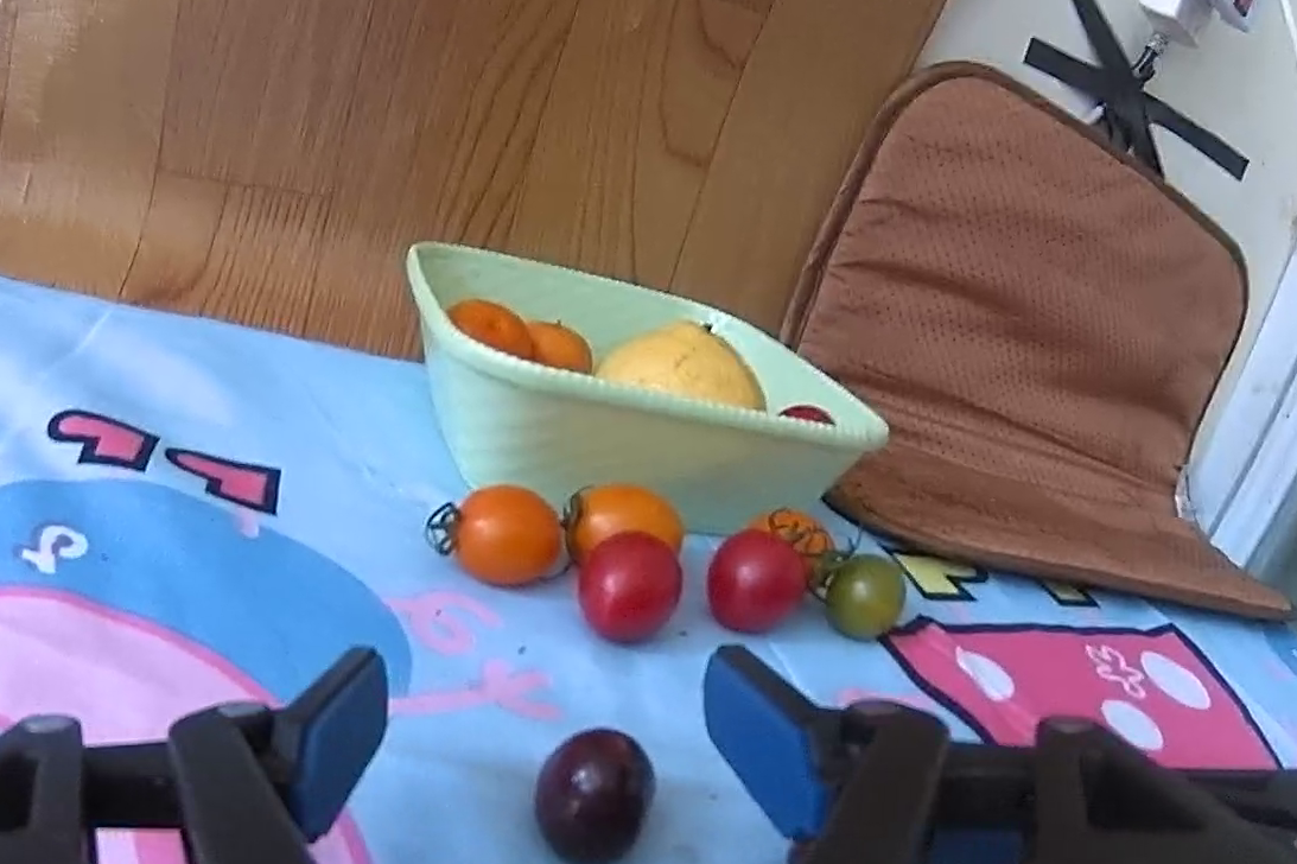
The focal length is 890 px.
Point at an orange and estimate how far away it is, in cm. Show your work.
Location: (493, 316)
Endpoints: (450, 306), (533, 341)
Apparent size = √((533 - 450)² + (341 - 306)²) = 90 px
True size ≈ 3.6 cm
Depth = focal length · true size / apparent size = 890 · 3.6 / 90 = 35.6 cm
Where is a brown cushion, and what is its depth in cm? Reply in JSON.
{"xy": [1008, 288], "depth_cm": 45.2}
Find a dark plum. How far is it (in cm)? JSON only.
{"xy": [598, 782], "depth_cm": 16.0}
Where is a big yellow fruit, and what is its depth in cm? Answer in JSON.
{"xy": [685, 359], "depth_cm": 29.5}
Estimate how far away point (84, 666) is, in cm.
16.8
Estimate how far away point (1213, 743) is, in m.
0.264
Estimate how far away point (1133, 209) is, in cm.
44.3
